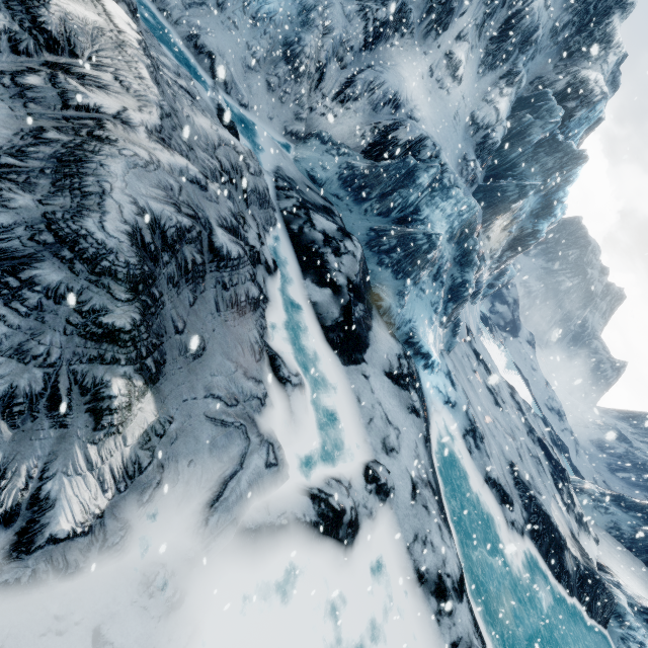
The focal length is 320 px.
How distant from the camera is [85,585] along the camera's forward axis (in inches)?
132

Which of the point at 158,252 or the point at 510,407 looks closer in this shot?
the point at 158,252

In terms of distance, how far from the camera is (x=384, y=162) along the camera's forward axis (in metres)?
15.1

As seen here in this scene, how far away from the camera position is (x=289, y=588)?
205 inches

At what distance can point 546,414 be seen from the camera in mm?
51625

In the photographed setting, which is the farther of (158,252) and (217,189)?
(217,189)

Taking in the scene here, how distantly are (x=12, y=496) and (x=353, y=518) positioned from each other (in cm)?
534

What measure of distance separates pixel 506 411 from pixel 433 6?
89.5ft

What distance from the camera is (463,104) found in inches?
934

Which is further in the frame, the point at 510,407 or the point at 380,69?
the point at 510,407

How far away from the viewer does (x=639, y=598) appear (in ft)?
71.9

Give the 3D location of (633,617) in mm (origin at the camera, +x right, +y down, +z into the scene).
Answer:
(18109, 17161, 18969)

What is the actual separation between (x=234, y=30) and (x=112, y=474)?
1555cm

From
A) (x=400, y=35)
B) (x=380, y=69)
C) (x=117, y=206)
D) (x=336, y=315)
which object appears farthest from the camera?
(x=400, y=35)

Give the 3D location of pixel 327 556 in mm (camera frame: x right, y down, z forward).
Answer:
(64, 4211, 5871)

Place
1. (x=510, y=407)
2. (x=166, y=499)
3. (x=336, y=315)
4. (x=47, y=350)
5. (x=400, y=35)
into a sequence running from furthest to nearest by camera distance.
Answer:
(x=510, y=407) → (x=400, y=35) → (x=336, y=315) → (x=166, y=499) → (x=47, y=350)

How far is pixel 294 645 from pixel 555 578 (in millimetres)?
17292

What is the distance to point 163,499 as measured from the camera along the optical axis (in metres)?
4.21

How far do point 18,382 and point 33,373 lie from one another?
134 millimetres

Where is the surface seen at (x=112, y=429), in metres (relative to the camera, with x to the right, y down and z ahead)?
(-2.42, 1.21, 3.71)

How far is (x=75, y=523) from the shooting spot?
3.28 meters

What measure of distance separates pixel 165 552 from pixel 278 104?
52.8 ft

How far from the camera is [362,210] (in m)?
15.2
